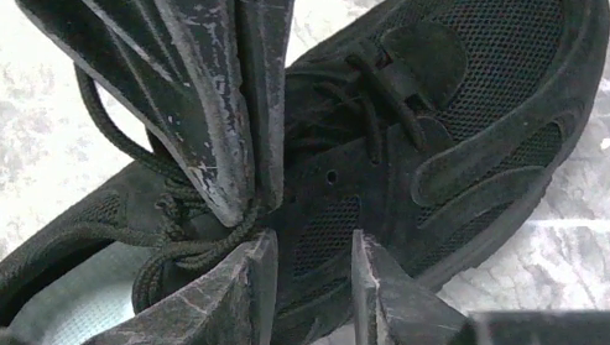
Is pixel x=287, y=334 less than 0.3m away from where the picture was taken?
Yes
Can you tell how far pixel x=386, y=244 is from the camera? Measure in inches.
7in
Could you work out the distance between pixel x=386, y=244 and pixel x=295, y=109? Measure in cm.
5cm
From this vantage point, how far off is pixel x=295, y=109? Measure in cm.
17cm
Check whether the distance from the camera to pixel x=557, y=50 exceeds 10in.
No
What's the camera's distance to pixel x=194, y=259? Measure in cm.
15cm
